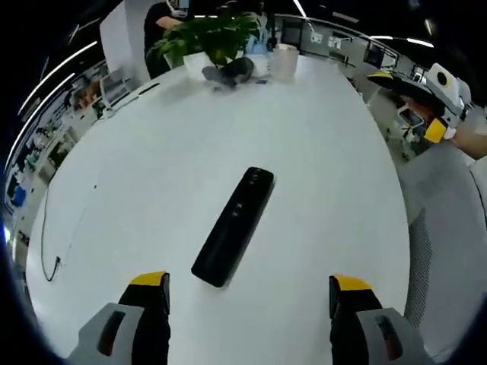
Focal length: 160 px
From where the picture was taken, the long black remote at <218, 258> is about 15.3 cm away.
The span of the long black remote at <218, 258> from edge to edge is 4.1 cm.
